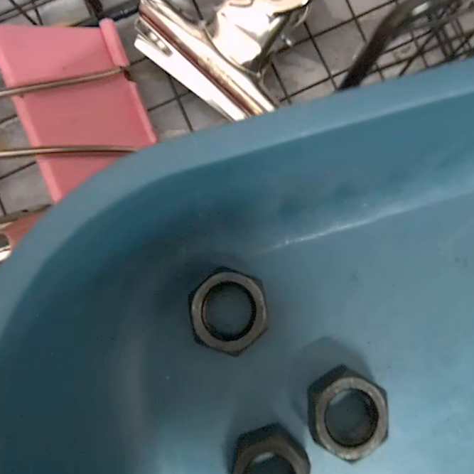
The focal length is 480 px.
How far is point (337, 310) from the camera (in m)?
0.137
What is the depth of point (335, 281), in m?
0.138
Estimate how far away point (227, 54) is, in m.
0.131
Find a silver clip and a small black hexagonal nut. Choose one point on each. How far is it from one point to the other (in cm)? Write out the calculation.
Silver clip: pixel (213, 54), depth ≈ 13.0 cm
Small black hexagonal nut: pixel (227, 344), depth ≈ 12.7 cm
Offset across the image ≈ 7.3 cm
Depth offset = 13.0 − 12.7 = 0.3 cm
Straight-line distance = √(offset across the image² + depth offset²) = √(7.3² + 0.3²) = 7.3 cm
